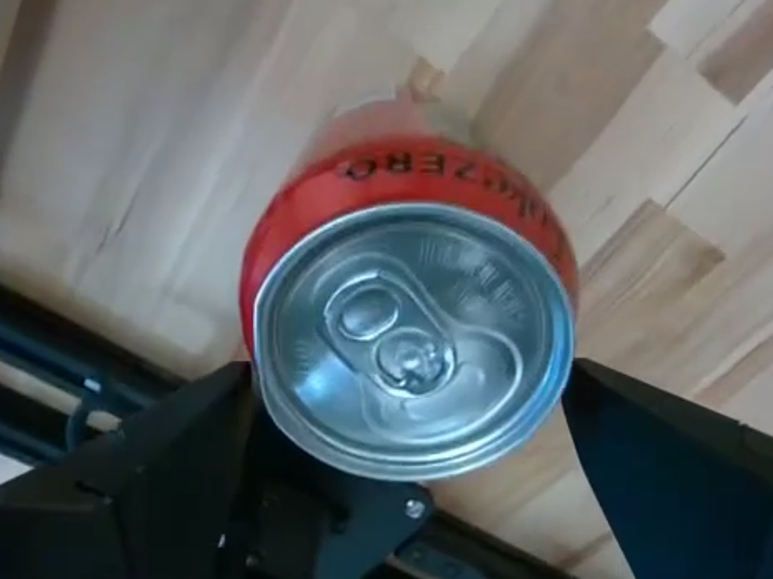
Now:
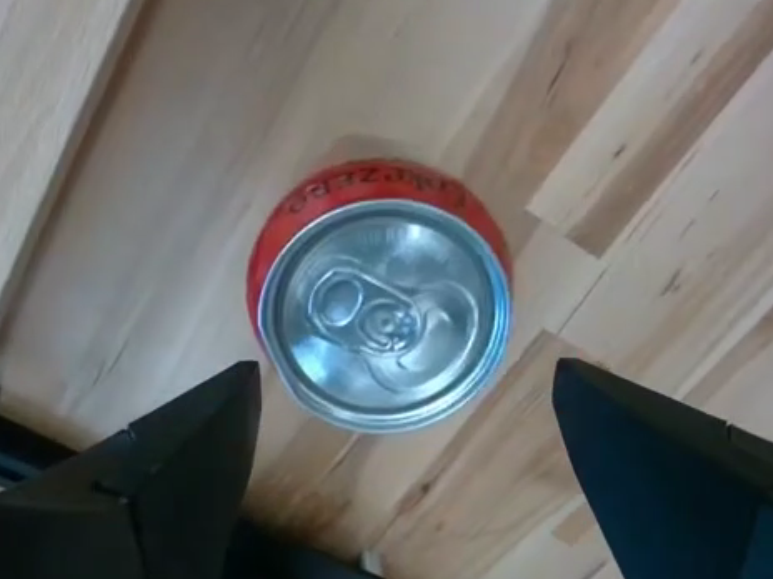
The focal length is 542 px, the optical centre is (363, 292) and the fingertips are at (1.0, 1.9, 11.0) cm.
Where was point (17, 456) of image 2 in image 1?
[12, 326]
